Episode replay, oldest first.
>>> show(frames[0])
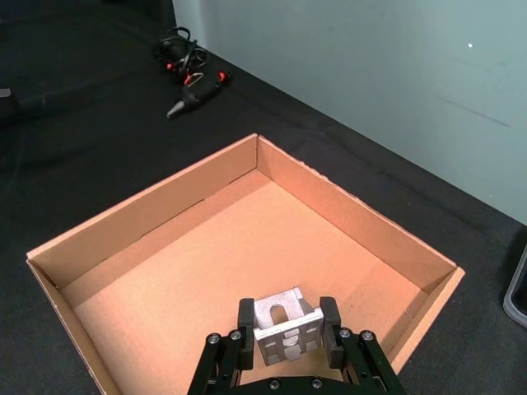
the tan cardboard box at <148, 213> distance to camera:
25.3 centimeters.
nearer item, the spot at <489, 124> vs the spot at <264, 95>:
The spot at <264, 95>.
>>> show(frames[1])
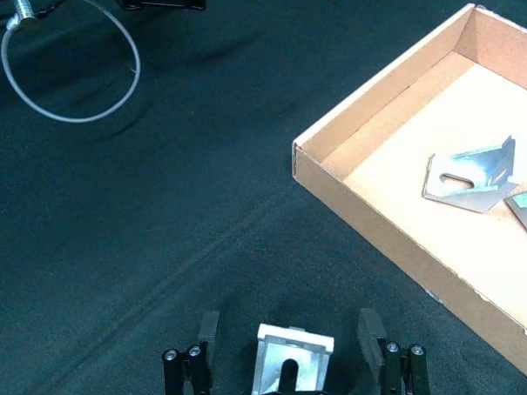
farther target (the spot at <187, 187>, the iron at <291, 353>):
The spot at <187, 187>.
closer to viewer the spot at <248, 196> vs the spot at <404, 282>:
The spot at <404, 282>.
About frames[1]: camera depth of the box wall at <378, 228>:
19.8 centimeters.
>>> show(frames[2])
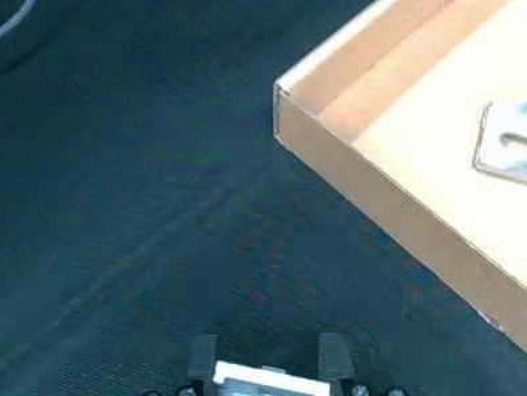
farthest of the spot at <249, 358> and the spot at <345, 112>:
The spot at <345, 112>.
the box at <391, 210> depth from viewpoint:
20.9 centimeters.
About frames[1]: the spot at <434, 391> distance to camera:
17.8 centimeters.
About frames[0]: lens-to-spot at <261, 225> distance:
27.6 centimeters.
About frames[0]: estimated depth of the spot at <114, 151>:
33.6 centimeters.
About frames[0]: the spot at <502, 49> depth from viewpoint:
45.7 centimeters.
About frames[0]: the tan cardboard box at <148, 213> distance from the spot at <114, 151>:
12.1 centimeters.
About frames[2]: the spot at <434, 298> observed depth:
21.4 centimeters.
